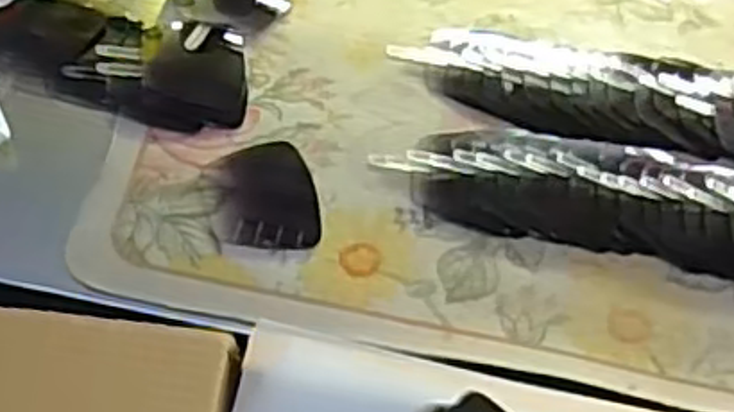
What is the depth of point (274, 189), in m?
0.546
